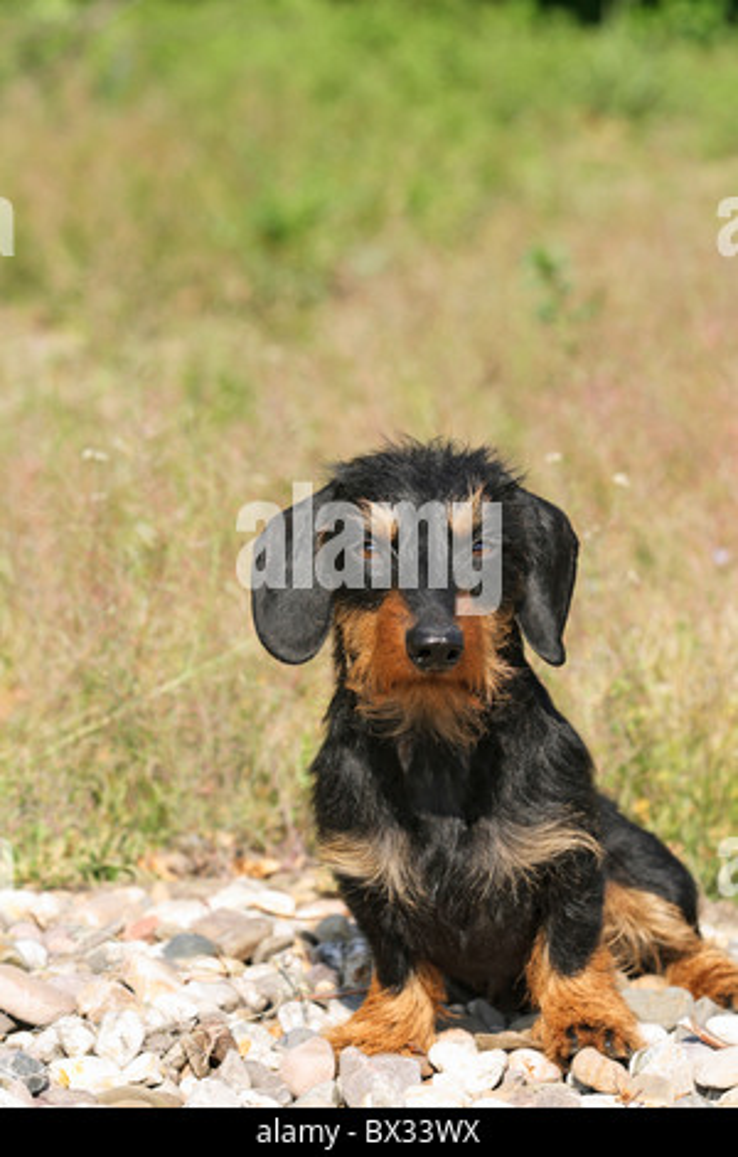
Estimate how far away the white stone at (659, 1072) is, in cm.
320.1
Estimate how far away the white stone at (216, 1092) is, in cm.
309.2
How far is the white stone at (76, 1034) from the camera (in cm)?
335.4
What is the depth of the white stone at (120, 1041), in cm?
331.4
